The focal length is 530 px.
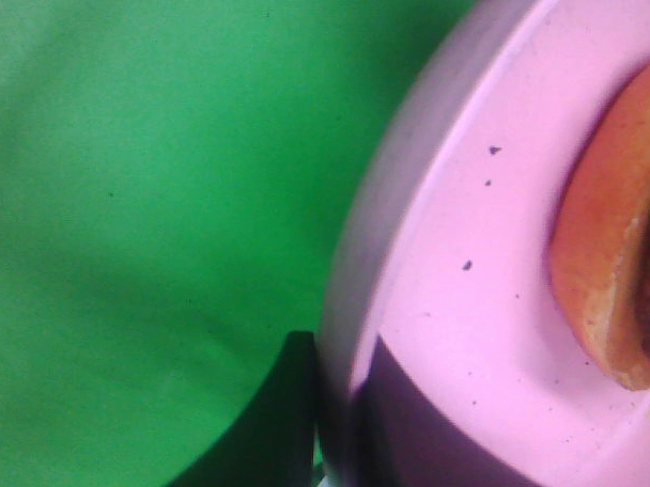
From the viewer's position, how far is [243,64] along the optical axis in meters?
0.179

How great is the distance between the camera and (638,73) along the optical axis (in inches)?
5.47

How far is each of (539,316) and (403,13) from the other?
12.2 cm

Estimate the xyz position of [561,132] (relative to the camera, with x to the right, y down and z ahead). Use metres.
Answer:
(0.060, -0.028, 0.135)

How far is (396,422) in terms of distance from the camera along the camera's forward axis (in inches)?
3.20

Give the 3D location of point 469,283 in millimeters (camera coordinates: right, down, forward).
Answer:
(36, 10, 135)

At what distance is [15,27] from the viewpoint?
144 millimetres

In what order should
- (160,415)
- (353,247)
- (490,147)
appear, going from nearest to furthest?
(353,247), (490,147), (160,415)

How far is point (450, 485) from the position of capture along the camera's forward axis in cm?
6.6

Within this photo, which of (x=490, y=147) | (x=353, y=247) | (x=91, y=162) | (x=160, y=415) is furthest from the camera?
(x=160, y=415)

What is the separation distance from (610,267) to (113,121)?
0.148 metres

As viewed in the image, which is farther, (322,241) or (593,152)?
(322,241)

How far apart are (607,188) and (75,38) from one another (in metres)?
0.151

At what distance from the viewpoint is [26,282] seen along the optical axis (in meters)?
0.173

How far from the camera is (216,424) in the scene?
9.57 inches

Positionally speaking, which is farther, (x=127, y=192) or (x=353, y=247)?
(x=127, y=192)

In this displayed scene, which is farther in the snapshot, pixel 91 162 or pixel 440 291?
pixel 91 162

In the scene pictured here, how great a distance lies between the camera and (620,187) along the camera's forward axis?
13.6 cm

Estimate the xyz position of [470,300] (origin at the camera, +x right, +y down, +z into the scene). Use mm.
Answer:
(37, 14, 137)

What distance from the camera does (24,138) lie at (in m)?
0.157

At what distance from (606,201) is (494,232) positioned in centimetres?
3.1

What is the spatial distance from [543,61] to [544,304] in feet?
0.227

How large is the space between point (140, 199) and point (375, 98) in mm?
98
